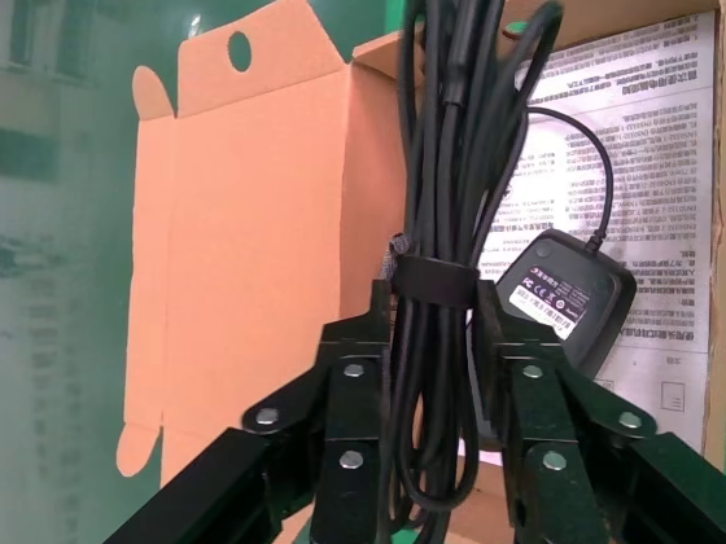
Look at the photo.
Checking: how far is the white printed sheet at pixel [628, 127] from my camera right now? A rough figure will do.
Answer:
0.23 metres
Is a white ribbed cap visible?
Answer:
No
